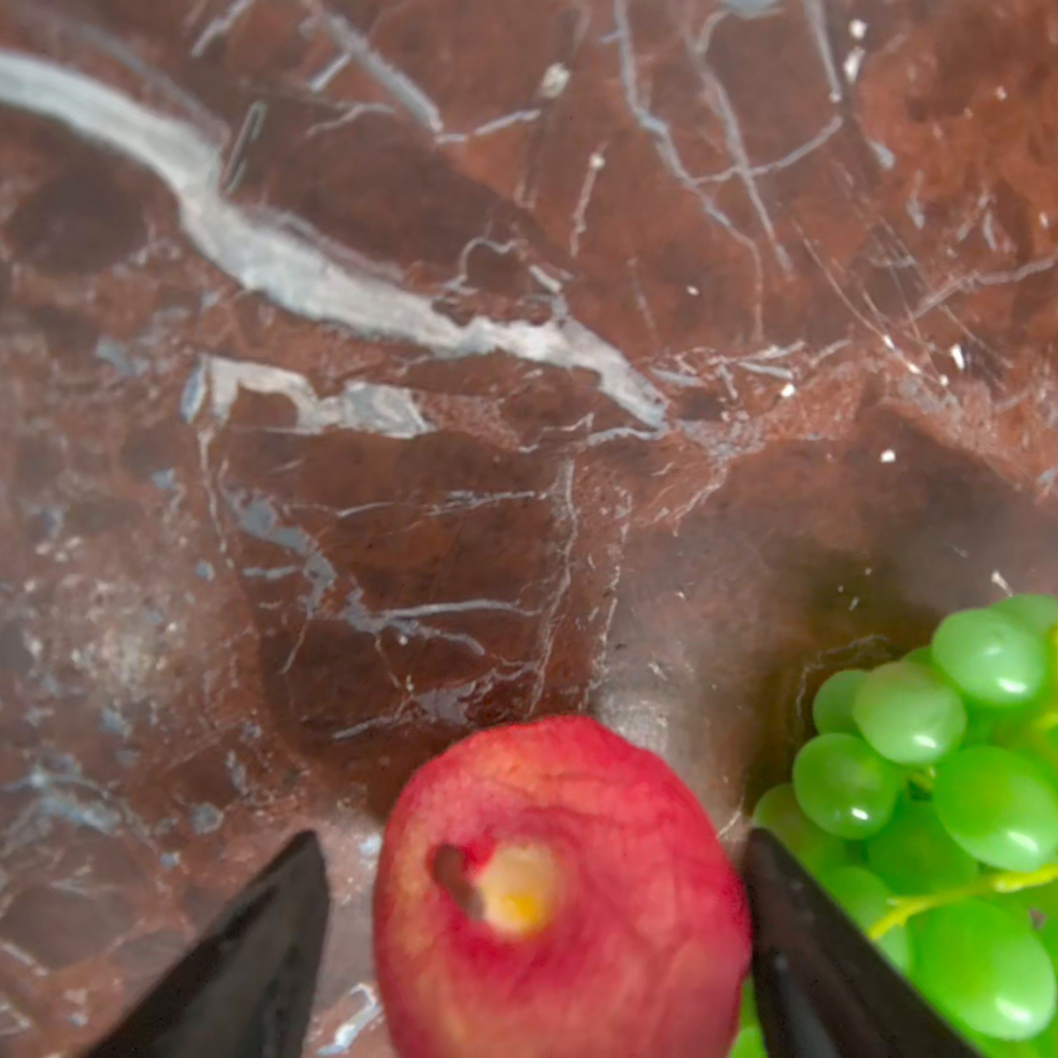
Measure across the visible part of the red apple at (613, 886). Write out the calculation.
Real span ≈ 5.1 cm
Edge pixels: (376, 886), (742, 886)
Span in pixels = 742 − 376 = 366 px
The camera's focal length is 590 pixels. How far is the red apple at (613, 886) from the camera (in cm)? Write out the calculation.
Depth = focal length × real span / span in pixels = 590 × 5.1 / 366 = 8.2 cm
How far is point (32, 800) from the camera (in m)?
0.096
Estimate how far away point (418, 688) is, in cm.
11.1
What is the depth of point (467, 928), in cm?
7.7
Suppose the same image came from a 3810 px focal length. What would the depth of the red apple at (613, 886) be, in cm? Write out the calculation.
Depth = focal length × real span / span in pixels = 3810 × 5.1 / 366 = 53.1 cm
